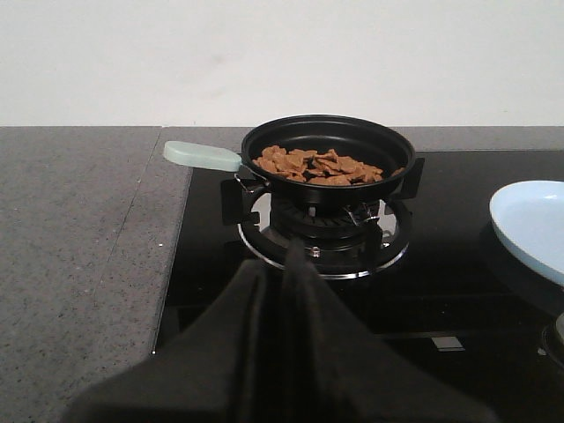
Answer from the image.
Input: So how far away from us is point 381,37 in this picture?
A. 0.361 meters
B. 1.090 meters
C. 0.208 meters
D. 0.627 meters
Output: D. 0.627 meters
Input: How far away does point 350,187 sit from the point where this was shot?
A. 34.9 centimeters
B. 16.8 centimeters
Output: A. 34.9 centimeters
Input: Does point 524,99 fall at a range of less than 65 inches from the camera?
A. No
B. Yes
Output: B. Yes
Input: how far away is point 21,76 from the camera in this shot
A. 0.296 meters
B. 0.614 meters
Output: B. 0.614 meters
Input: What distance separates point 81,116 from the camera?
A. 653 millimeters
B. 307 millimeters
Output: A. 653 millimeters
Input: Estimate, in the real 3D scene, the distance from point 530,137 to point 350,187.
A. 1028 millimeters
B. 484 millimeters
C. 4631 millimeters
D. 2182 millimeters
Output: B. 484 millimeters
